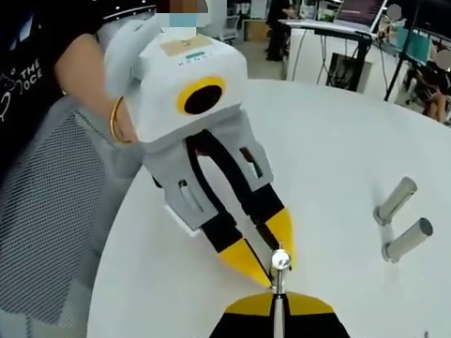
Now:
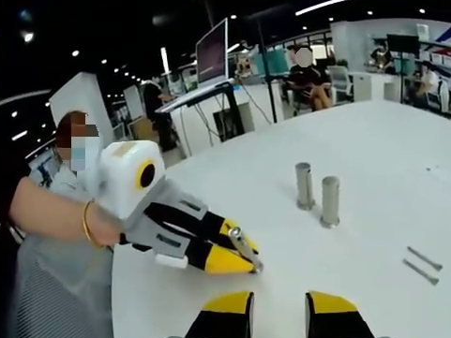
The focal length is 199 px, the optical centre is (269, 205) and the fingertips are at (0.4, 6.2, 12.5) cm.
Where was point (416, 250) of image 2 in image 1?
out of view
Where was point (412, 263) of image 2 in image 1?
out of view
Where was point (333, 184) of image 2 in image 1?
[425, 230]
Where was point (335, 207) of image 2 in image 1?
[408, 248]
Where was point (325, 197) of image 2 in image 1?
[408, 232]
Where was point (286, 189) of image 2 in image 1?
[374, 188]
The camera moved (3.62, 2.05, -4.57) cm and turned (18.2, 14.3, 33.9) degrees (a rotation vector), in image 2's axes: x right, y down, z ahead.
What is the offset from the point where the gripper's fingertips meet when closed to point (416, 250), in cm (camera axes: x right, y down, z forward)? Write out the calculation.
In image 1: out of view, so can't triangulate
Depth ≈ 18.4 cm
Right of the camera ≈ 17.4 cm
Down from the camera ≈ 5.3 cm
From the fingertips = (right, down, depth) - fingertips = (17.4, 5.3, 18.4) - (0.4, 6.2, 12.5) = (17.0, -0.9, 5.9) cm
Between the fingers? no
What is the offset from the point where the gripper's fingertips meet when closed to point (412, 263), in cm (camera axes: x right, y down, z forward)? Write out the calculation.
In image 1: out of view, so can't triangulate
Depth ≈ 17.4 cm
Right of the camera ≈ 15.9 cm
Down from the camera ≈ 6.5 cm
From the fingertips = (right, down, depth) - fingertips = (15.9, 6.5, 17.4) - (0.4, 6.2, 12.5) = (15.5, 0.3, 4.9) cm
Between the fingers? no
